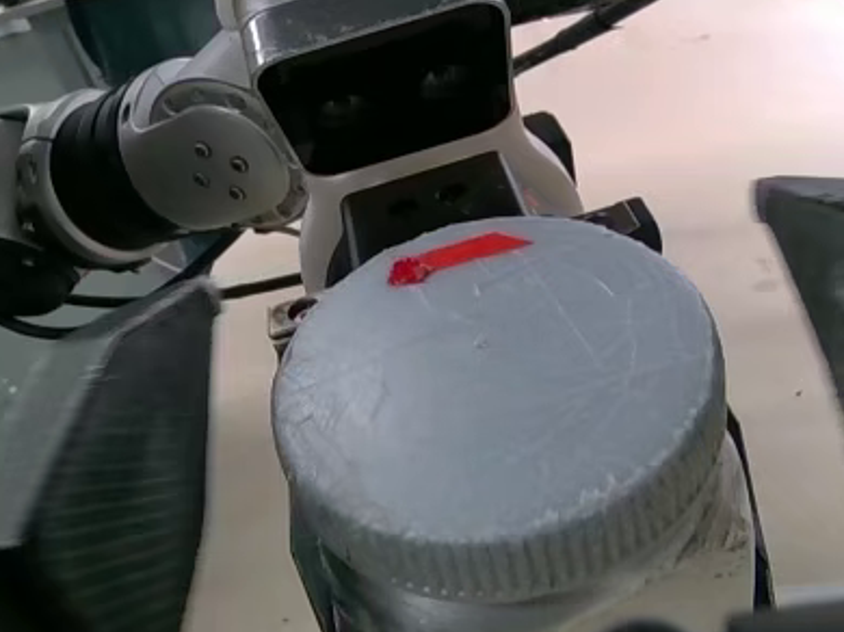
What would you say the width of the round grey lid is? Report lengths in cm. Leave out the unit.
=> 4.5
